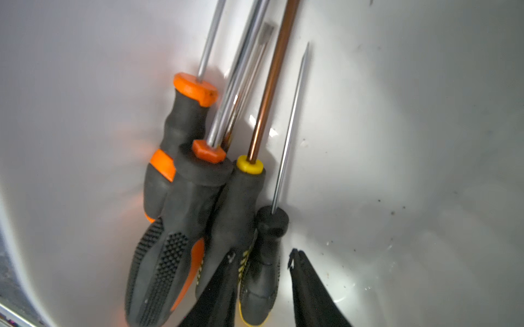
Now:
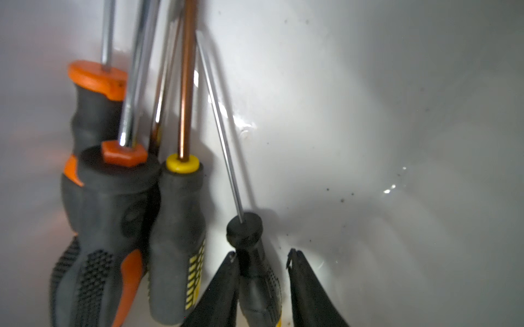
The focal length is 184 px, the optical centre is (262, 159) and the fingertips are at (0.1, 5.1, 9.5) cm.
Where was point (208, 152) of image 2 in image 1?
[271, 158]
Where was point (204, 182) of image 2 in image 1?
[264, 184]
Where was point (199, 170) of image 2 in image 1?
[262, 173]
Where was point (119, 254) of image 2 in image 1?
[192, 239]
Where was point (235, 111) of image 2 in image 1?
[301, 120]
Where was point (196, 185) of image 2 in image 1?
[260, 186]
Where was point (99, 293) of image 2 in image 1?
[174, 271]
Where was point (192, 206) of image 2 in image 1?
[252, 204]
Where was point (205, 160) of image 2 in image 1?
[267, 164]
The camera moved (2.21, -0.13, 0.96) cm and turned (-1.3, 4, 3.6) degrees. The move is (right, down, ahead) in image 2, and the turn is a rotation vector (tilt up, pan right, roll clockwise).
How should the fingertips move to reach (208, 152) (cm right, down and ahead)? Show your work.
In image 1: (271, 158)
Lens distortion: small
Without the rotation = (271, 158) rotated by (1.3, -4, -3.6) degrees = (258, 154)
Parallax in x = 258 - 208 = 50 px
Pixels from centre = 258 - 262 = -4 px
Depth = (focal length × move right - pixels from centre × move ahead) / parallax = (184 × 2.21 - (-4) × 0.96) / 50 = (406.64 - (-3.84)) / 50 = 410.48 / 50 = 8.2 cm
Right of the camera = (x - centre x) × depth / focal length = (208 - 262) × 8.2 / 184 = -2.4 cm
Down from the camera = (y - centre y) × depth / focal length = (152 - 159) × 8.2 / 184 = -0.3 cm
From the fingertips = (right, down, depth) - fingertips = (-2.4, -0.3, 8.2) - (0.1, 5.1, 9.5) = (-2.5, -5.4, -1.3) cm
If I closed now, would that point be between the fingertips? no
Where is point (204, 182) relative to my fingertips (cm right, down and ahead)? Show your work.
In image 1: (264, 184)
Lens distortion: small
Without the rotation = (264, 184) rotated by (1.3, -4, -3.6) degrees = (253, 180)
Parallax in x = 253 - 204 = 49 px
Pixels from centre = 253 - 262 = -9 px
Depth = (focal length × move right - pixels from centre × move ahead) / parallax = (184 × 2.21 - (-9) × 0.96) / 49 = (406.64 - (-8.64)) / 49 = 415.28 / 49 = 8.5 cm
Right of the camera = (x - centre x) × depth / focal length = (204 - 262) × 8.5 / 184 = -2.7 cm
Down from the camera = (y - centre y) × depth / focal length = (182 - 159) × 8.5 / 184 = 1.1 cm
From the fingertips = (right, down, depth) - fingertips = (-2.7, 1.1, 8.5) - (0.1, 5.1, 9.5) = (-2.8, -4.0, -1.0) cm
If I closed now, would that point be between the fingertips? no
